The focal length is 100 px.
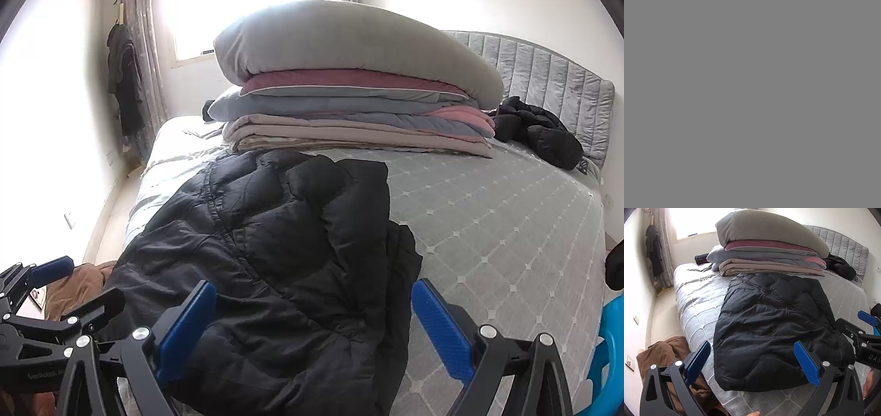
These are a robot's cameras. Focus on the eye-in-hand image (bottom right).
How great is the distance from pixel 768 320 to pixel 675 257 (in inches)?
83.31

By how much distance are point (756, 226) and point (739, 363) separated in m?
0.622

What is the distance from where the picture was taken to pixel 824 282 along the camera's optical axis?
589mm

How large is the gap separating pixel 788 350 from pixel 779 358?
18 millimetres

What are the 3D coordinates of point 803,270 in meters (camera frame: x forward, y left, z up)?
(0.634, -0.359, 0.295)

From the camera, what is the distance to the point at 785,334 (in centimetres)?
15.0

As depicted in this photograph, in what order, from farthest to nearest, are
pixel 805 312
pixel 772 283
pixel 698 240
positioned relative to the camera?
pixel 698 240 → pixel 772 283 → pixel 805 312

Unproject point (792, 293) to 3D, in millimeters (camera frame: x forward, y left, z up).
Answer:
(212, -86, 40)

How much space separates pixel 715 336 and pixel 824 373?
0.175m

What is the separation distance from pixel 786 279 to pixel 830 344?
7.23 inches

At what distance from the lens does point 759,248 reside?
548 millimetres

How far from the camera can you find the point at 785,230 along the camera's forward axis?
0.471m

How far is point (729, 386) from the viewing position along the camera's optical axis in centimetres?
11.1

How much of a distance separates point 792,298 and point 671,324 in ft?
3.941

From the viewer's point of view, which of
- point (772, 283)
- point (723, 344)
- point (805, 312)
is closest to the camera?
point (723, 344)

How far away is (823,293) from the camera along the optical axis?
23.0cm

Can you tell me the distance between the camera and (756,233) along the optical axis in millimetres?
466

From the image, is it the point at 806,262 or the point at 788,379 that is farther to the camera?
the point at 806,262

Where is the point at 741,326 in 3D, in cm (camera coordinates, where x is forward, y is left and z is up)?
(17.0, 1.7, -2.4)

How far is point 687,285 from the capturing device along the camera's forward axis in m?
0.518

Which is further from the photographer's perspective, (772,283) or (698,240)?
(698,240)

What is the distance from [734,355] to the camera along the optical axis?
0.134 metres

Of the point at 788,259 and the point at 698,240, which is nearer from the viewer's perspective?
the point at 788,259
